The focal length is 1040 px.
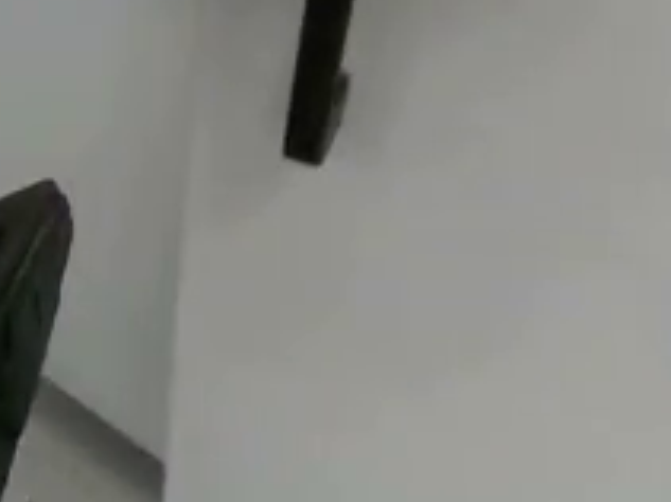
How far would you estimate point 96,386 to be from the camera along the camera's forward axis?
2.464 ft

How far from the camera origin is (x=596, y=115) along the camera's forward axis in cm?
34.7

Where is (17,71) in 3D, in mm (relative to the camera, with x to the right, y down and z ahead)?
(-176, -99, 582)

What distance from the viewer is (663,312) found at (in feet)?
1.249

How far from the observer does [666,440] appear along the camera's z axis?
16.36 inches

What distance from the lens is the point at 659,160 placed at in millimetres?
345

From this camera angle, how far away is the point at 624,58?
1.085ft

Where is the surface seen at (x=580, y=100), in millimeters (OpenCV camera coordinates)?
(82, -51, 346)

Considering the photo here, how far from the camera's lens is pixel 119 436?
2.760ft

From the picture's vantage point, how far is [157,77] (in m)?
0.513

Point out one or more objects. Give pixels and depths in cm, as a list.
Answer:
- door [666, 306]: 37.9 cm

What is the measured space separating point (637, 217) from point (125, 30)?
270 millimetres
